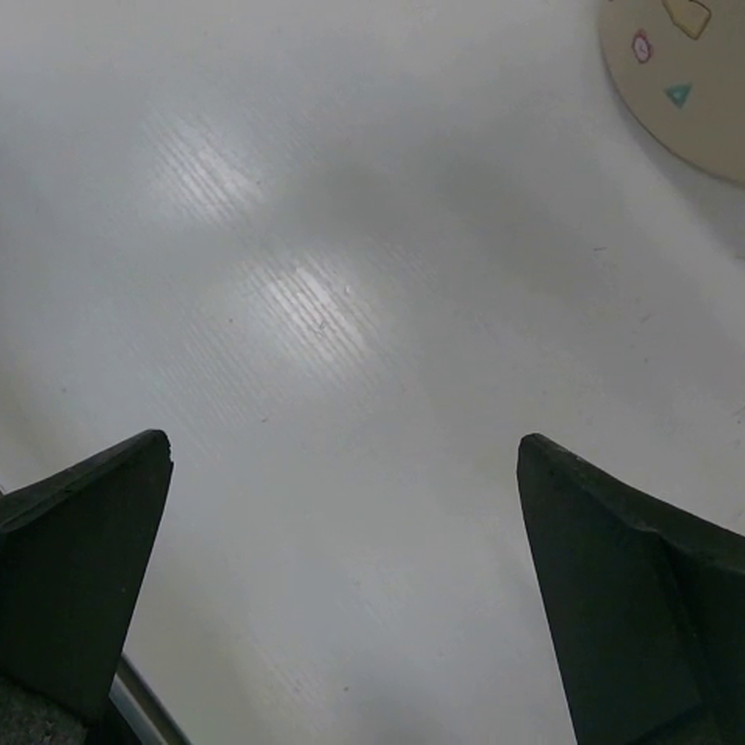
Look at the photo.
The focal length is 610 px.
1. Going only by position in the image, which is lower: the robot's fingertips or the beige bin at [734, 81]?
The robot's fingertips are lower in the image.
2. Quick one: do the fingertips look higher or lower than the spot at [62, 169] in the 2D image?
In the 2D image, the fingertips appear lower than the spot at [62, 169].
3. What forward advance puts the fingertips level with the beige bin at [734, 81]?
Counting only the direction the gripper points, the beige bin at [734, 81] is ahead of the jaw tips by 0.191m.
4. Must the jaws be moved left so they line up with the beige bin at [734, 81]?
no
